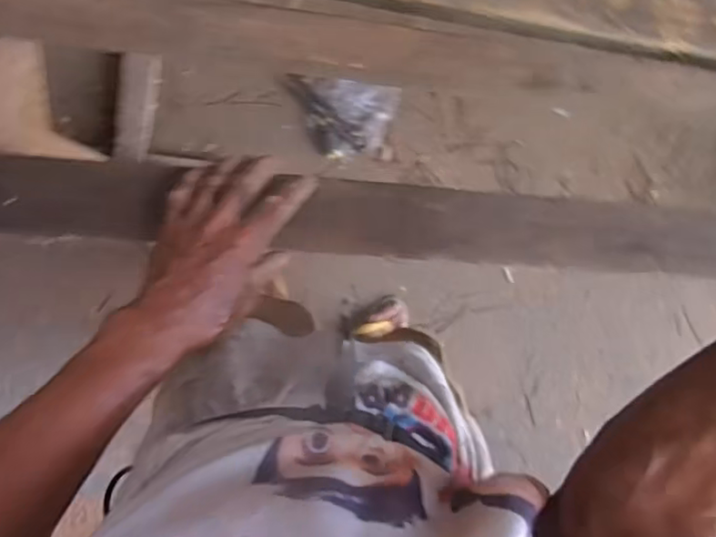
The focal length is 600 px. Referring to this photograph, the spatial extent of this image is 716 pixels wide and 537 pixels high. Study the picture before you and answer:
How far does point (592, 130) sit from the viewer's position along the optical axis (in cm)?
127.5

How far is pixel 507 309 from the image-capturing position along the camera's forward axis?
136.1 cm

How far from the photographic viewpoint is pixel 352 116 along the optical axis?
1.246 metres

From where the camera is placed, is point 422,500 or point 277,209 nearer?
point 422,500

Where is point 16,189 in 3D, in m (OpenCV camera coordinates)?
(-0.269, -0.062, 0.485)

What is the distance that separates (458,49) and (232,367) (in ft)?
1.062

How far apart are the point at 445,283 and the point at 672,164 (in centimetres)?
58.8

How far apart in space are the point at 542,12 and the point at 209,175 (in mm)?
311

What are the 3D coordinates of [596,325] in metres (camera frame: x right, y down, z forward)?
(0.559, 0.133, 1.387)

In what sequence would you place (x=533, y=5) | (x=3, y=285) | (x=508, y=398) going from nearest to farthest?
(x=533, y=5) → (x=3, y=285) → (x=508, y=398)

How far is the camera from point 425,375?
1.785ft

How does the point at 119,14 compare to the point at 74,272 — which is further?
the point at 74,272

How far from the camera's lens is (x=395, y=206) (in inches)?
20.79

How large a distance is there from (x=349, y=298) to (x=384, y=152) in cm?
32.6

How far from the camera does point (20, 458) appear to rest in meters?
0.358

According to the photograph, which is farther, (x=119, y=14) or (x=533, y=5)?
(x=533, y=5)

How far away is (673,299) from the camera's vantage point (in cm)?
135.8

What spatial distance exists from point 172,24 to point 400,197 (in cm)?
23.0

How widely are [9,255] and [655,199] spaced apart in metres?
1.356

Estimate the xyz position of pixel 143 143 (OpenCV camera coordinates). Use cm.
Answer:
(-41.5, -24.2, 118.0)

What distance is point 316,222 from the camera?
20.27 inches

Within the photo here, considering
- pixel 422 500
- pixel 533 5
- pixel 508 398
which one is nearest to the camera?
pixel 422 500

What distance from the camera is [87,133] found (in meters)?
1.246
